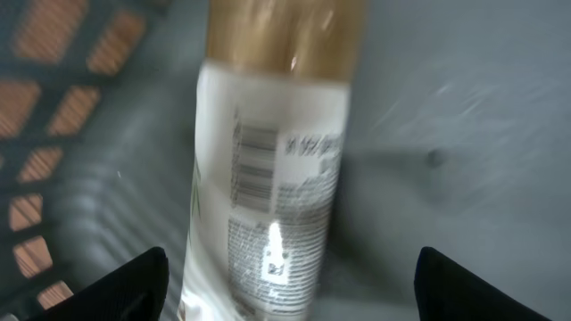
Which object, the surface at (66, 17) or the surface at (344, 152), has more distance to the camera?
The surface at (344, 152).
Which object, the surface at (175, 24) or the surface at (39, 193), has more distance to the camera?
The surface at (39, 193).
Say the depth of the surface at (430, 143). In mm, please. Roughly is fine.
Around 112 millimetres.
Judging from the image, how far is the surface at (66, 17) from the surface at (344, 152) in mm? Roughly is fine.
Around 107 millimetres.
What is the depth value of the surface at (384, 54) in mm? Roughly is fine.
Around 110 millimetres.
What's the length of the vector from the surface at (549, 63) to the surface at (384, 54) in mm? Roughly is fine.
Around 54 millimetres.
